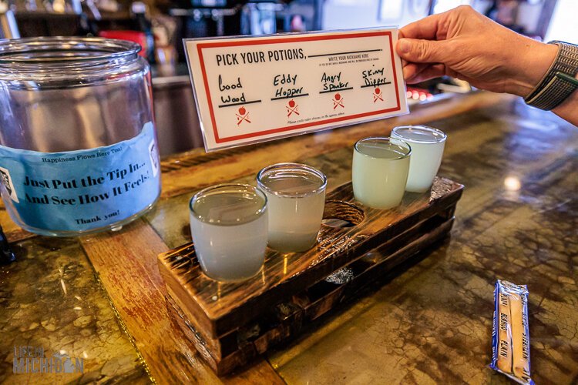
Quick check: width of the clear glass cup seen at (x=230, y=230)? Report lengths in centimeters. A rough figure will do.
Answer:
The clear glass cup seen at (x=230, y=230): about 7 cm.
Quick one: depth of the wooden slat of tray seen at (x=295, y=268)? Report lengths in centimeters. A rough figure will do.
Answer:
Somewhere near 45 cm.
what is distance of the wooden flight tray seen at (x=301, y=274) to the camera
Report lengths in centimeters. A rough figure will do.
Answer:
Approximately 45 cm.
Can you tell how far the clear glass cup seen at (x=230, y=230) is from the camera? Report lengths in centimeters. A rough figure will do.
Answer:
40 cm, roughly.
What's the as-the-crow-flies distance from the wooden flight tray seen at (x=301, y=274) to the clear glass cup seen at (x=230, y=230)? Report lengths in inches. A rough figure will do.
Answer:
3 in
